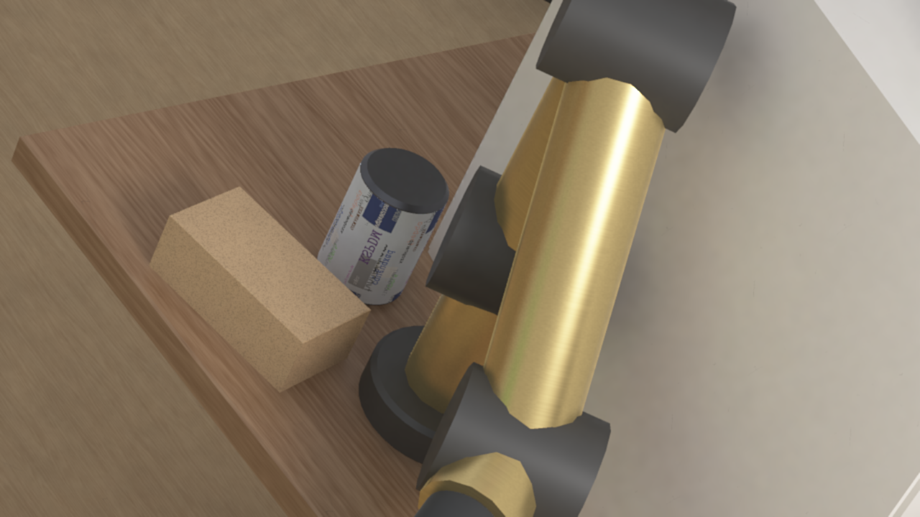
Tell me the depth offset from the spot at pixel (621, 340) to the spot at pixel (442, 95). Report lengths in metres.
0.39 m
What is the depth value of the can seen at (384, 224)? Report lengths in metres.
2.05 m
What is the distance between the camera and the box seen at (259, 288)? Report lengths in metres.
1.99 m
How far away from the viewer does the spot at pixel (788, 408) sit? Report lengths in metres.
1.80 m
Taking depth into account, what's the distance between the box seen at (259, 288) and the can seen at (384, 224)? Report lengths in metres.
0.12 m
